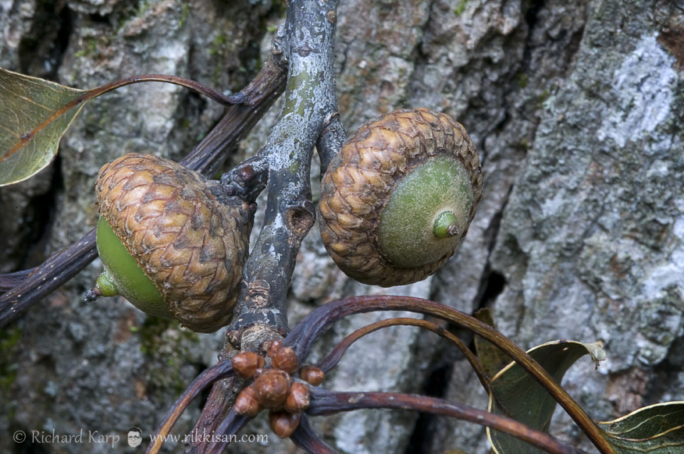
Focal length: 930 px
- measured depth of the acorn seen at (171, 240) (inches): 4
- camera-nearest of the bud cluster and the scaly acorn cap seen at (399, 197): bud cluster
